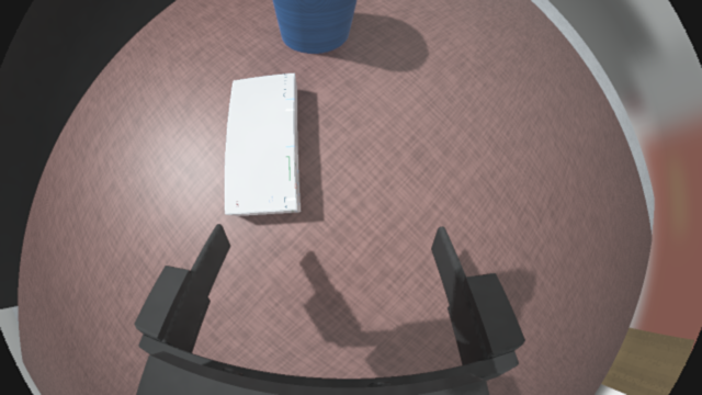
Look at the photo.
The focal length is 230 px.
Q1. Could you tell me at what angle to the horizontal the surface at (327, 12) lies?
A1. 87 deg

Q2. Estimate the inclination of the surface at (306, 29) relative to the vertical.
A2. 3 deg

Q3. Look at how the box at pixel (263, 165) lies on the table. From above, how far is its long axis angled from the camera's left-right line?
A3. 85 deg

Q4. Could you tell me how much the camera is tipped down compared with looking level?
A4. 81 deg

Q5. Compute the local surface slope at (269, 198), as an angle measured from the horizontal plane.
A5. 0 deg

